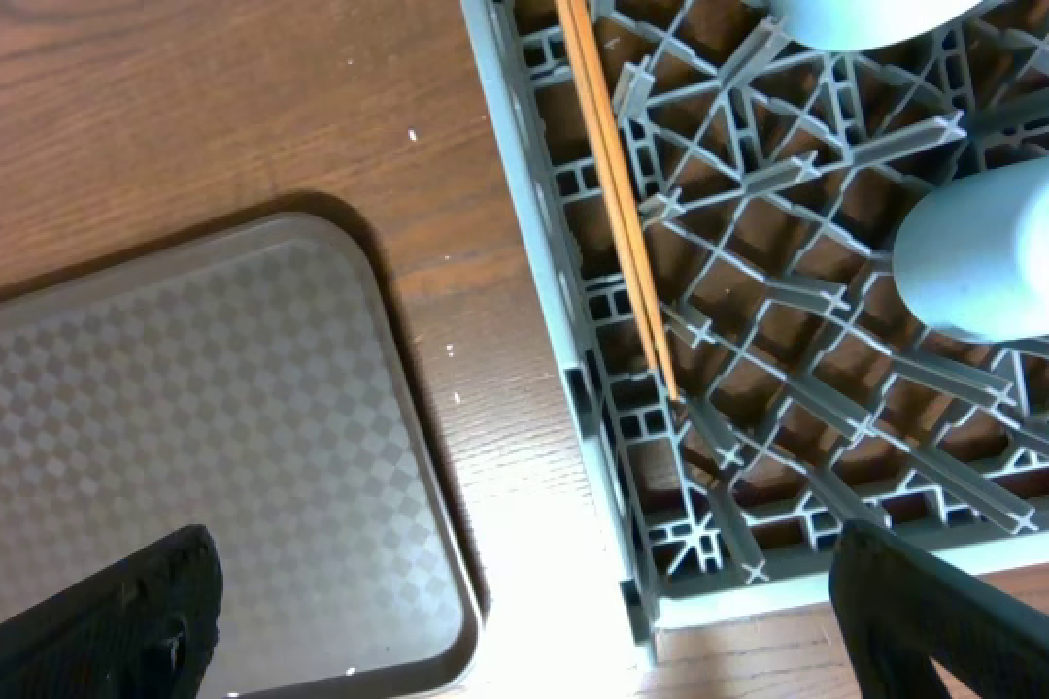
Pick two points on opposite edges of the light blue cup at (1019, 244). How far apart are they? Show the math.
Actual size ~ 6.3 cm
Edge pixels: (1009, 165), (1032, 336)
Size in pixels = sqrt((1032 - 1009)**2 + (336 - 165)**2) = 173 px
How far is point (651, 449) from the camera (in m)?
0.351
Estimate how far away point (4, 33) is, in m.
0.367
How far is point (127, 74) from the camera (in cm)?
36.2
